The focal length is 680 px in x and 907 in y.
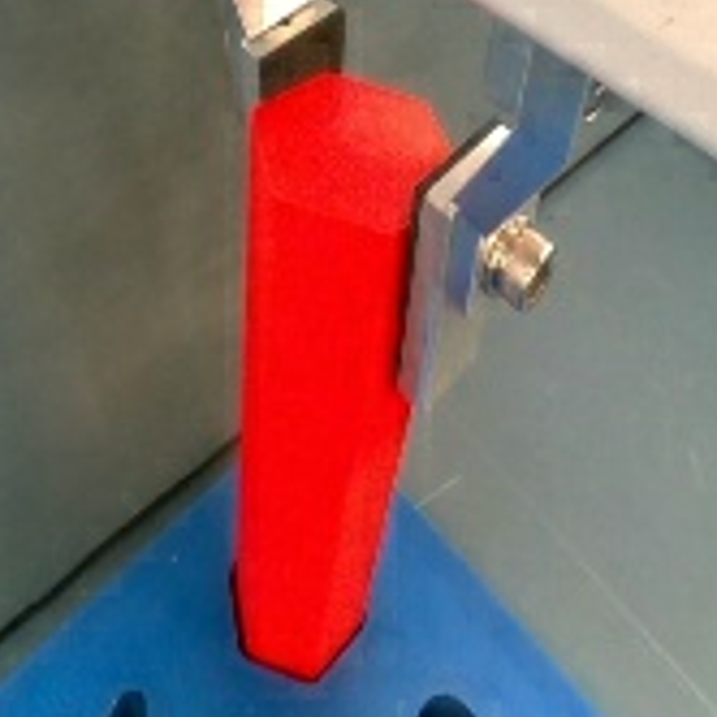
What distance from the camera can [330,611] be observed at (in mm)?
174

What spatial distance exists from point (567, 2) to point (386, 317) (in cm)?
6.0

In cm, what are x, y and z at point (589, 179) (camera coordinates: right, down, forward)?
(13.7, -8.0, 41.9)

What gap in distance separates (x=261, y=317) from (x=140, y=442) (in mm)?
148

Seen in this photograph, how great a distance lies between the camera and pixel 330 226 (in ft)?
0.403

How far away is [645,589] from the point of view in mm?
279

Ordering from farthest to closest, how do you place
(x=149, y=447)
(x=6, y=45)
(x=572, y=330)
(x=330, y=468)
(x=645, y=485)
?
(x=572, y=330)
(x=645, y=485)
(x=149, y=447)
(x=6, y=45)
(x=330, y=468)

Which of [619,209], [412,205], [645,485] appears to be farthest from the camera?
[619,209]

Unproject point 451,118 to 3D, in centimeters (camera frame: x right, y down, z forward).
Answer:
(4.7, -9.1, 35.7)

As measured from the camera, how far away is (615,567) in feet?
0.926

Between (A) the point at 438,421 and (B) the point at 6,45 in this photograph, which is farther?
(A) the point at 438,421

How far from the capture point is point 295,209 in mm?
124

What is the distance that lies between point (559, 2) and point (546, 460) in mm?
245

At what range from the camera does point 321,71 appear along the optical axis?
0.141 m

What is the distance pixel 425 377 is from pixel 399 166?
0.097ft

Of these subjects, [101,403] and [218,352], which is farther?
[218,352]

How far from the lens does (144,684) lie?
188 mm

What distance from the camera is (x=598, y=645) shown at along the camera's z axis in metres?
0.264

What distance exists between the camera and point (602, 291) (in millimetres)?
368

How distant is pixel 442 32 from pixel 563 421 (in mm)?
157

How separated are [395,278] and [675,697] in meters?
0.203

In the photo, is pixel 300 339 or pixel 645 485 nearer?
pixel 300 339

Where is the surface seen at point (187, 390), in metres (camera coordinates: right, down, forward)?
(-0.071, 0.010, 0.278)
